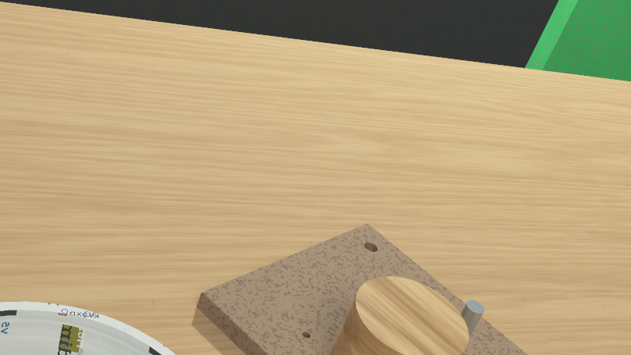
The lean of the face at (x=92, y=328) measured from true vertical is 24 degrees.
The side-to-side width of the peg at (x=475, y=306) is 0.4 inches.
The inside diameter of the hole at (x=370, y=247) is 0.3 inches.
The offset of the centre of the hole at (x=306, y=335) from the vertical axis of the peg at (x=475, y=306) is 3.2 inches.
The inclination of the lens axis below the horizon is 31 degrees.
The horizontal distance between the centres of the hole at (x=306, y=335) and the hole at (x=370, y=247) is 3.7 inches.
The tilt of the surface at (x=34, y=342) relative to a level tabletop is 57 degrees.
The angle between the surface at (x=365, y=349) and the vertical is 0 degrees.
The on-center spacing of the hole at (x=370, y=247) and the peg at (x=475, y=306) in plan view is 3.1 inches.
